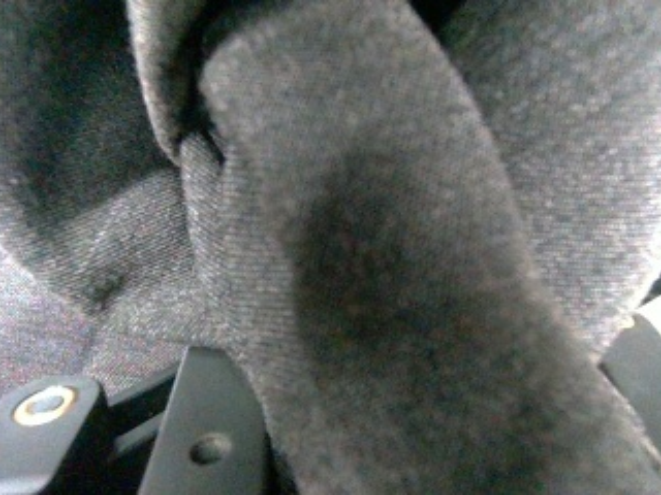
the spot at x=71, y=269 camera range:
0.087 meters
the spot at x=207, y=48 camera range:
0.066 meters
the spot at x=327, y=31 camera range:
0.062 meters
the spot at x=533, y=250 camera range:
0.062 meters
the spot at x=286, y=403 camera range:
0.064 meters
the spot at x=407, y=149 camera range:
0.059 meters
